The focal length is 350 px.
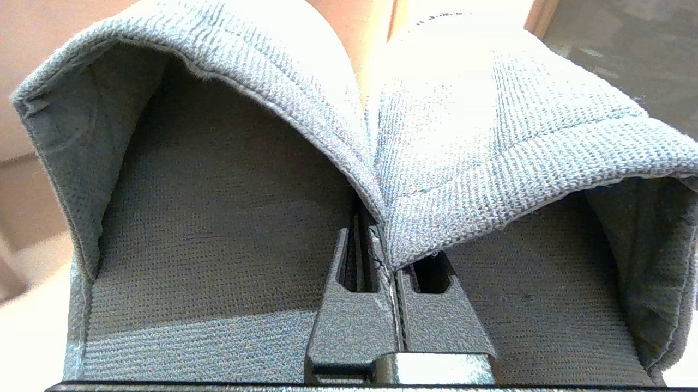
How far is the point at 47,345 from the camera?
0.688 m

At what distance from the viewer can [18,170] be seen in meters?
1.038

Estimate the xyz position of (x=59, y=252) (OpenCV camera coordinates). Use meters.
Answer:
(-0.718, 0.138, 0.849)

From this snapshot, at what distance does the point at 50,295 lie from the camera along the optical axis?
0.768 metres

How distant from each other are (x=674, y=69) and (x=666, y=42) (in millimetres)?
76

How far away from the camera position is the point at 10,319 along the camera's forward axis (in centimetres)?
71.6

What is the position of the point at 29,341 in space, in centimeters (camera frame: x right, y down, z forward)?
(-64.4, 29.0, 69.1)

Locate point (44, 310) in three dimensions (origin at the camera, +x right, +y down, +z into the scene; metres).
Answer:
(-0.659, 0.244, 0.741)

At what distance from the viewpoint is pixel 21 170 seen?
1.040 m

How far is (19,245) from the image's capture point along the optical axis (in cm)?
85.0

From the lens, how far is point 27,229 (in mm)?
887

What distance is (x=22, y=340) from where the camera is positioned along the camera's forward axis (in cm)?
69.0

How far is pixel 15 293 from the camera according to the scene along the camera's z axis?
29.72 inches
